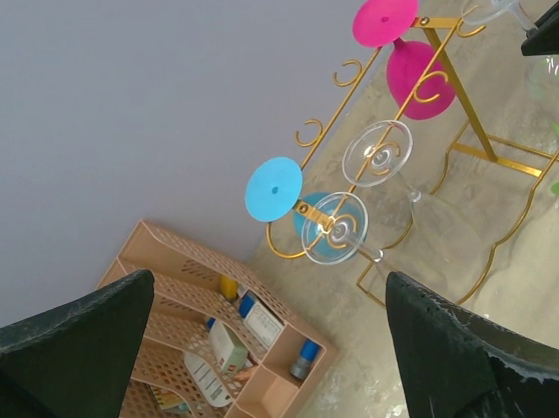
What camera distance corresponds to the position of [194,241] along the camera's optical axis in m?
0.792

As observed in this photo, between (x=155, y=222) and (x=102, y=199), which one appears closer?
(x=102, y=199)

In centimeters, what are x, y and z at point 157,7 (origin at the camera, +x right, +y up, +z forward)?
(-18.2, 30.2, 58.7)

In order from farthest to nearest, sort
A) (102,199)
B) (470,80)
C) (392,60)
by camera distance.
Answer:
(470,80) → (102,199) → (392,60)

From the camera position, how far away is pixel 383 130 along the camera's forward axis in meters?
0.354

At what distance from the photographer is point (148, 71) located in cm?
61.8

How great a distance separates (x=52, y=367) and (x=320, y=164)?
80.4 centimetres

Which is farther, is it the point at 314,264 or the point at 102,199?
the point at 314,264

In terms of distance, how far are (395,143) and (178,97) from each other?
1.437 feet

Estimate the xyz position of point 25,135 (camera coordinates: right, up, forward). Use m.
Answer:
(-0.361, 0.105, 0.562)

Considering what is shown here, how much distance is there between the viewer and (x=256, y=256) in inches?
34.48

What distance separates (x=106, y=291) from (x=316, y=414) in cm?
62.9

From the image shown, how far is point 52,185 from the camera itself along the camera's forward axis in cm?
60.9

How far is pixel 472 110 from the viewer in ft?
1.627

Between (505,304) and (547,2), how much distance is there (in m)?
0.547

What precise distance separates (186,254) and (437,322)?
0.623m

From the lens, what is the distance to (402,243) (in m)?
0.671

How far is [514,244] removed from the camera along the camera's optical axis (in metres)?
0.560

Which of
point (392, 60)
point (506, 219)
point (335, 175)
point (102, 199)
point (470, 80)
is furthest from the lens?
point (335, 175)

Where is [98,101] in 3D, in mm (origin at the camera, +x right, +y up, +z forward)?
(-273, 163, 596)

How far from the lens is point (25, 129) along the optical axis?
55.9 centimetres

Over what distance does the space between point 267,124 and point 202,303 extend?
1.223 feet
